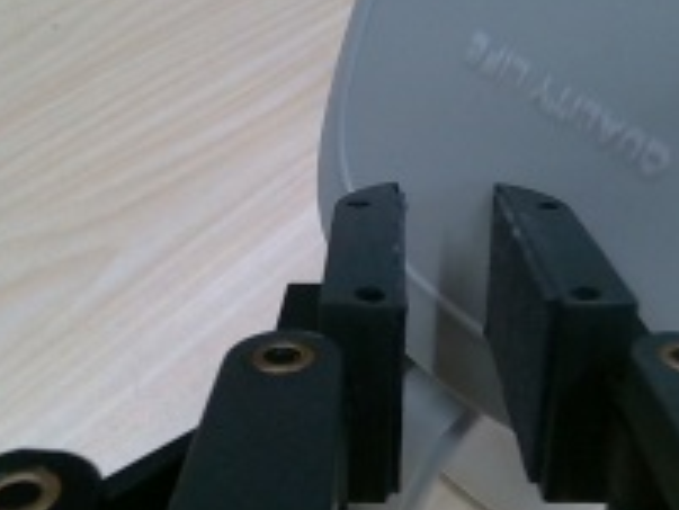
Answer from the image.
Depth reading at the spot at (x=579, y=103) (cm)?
About 11.6 cm.
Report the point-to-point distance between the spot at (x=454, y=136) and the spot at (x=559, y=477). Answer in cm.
About 5.3 cm.
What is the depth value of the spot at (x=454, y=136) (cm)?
About 11.3 cm.
